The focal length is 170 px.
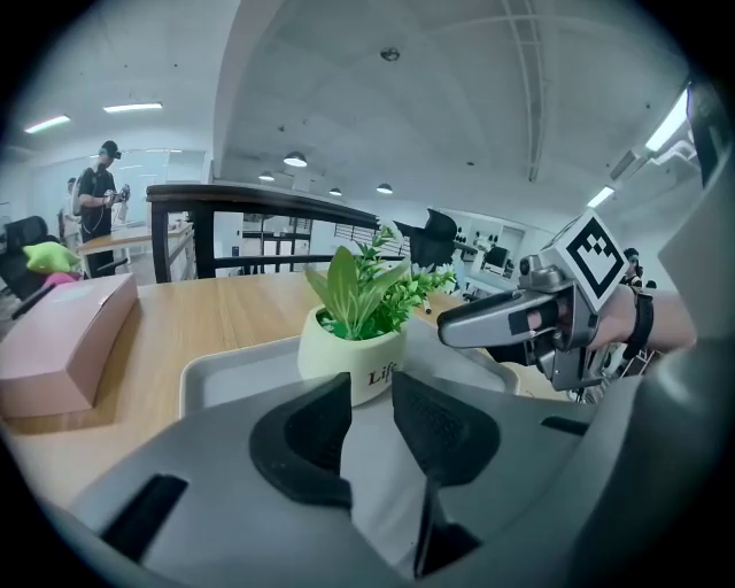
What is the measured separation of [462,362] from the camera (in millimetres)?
269

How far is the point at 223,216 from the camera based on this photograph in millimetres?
4779

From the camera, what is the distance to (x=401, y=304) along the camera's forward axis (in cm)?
15.7

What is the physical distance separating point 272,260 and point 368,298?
2.036ft

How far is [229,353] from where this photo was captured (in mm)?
170

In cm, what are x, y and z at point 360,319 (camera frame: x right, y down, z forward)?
(-0.9, 2.7, 15.6)

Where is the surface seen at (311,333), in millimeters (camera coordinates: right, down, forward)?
(-55, 41, 156)

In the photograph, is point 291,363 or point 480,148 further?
point 480,148

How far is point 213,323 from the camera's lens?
24.7 cm

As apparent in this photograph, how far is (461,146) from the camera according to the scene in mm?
3330

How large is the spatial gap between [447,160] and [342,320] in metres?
6.181

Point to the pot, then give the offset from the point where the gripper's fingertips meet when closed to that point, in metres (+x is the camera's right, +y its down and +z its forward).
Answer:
(356, 358), offset (-0.020, 0.007, 0.035)

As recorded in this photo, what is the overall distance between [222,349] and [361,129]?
206.39 inches

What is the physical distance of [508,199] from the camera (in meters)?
3.912

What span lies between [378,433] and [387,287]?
0.142 metres

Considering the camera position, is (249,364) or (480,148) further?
(480,148)

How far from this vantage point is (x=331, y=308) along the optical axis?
0.504ft

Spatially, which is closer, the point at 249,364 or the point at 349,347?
the point at 349,347
